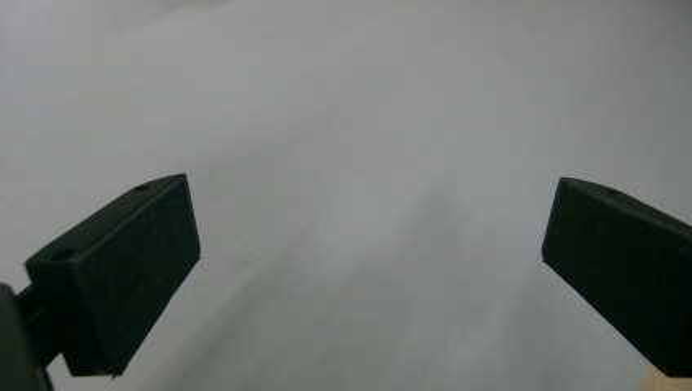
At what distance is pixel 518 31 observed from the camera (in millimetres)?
209

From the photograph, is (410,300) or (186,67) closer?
(410,300)

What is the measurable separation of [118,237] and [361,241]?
0.089 meters

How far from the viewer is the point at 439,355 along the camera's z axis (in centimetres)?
11.9

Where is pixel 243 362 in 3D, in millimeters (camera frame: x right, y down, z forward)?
(-33, 54, 115)

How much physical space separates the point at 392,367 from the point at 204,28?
0.195m

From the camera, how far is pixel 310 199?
0.146 meters

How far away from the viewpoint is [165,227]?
7.6 centimetres

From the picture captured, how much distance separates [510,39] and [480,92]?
0.050 meters

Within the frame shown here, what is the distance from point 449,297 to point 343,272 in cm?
4.0

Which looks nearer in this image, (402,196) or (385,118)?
(402,196)

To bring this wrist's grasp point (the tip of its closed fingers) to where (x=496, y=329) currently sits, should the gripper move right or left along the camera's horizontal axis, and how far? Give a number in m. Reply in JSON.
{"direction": "right", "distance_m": 0.043}

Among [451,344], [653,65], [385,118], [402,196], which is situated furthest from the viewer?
[653,65]

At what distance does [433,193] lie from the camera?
0.494 ft

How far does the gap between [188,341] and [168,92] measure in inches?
4.67

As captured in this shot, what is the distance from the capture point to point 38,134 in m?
0.156

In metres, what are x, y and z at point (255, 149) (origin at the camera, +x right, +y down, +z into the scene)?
(-0.040, -0.021, 0.157)

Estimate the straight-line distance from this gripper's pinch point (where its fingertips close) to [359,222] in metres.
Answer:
0.032

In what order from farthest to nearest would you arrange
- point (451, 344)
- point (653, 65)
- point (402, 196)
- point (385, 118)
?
point (653, 65) > point (385, 118) > point (402, 196) > point (451, 344)

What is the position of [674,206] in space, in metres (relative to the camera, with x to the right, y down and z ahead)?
(0.143, 0.004, 0.153)

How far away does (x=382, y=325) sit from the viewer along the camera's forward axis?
0.403 ft

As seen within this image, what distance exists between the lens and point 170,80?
0.176 m

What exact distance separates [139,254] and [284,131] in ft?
0.342

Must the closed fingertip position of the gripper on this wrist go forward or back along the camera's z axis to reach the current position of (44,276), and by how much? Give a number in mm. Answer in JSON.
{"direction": "back", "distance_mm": 57}

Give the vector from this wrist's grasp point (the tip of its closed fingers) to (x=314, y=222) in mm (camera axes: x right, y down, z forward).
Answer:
(-23, 9, 30)

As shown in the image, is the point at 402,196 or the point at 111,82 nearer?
the point at 402,196

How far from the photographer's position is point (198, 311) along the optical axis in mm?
122
